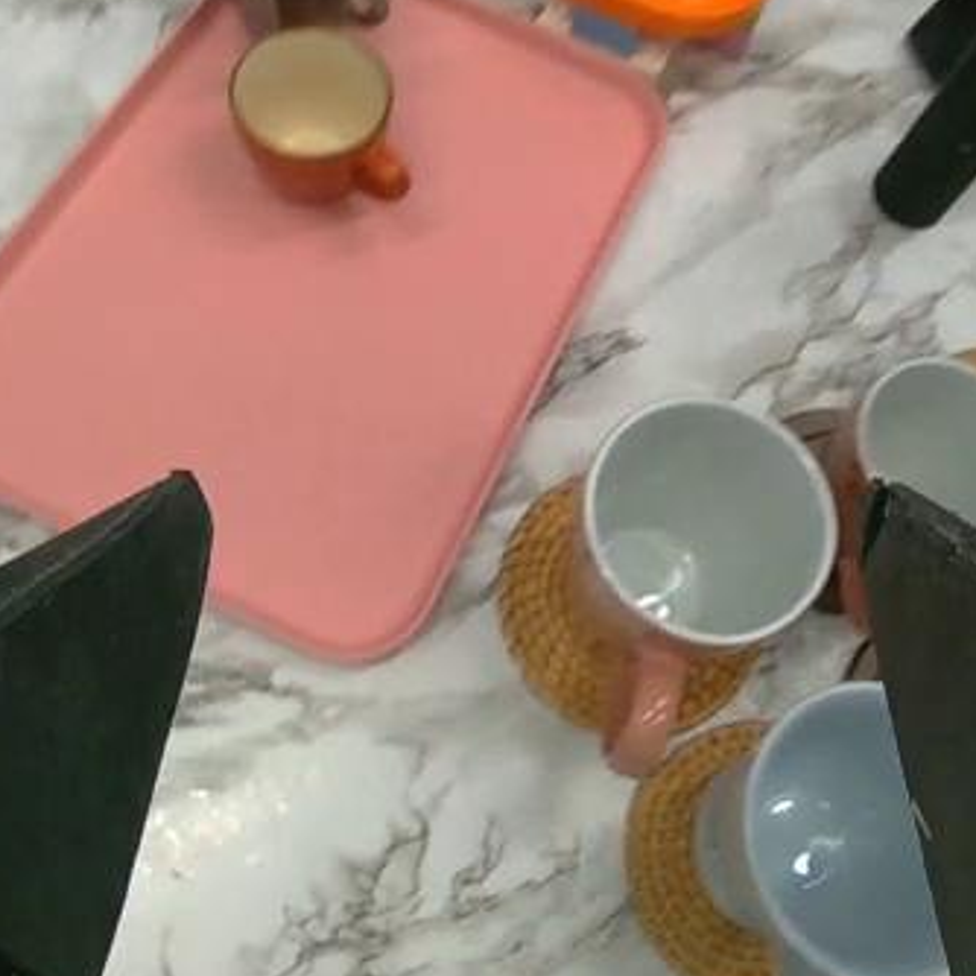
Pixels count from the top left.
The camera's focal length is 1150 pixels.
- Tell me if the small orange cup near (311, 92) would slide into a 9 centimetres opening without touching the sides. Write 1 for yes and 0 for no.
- 1
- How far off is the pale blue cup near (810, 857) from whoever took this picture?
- 37.7 centimetres
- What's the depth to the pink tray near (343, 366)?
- 47.3 centimetres
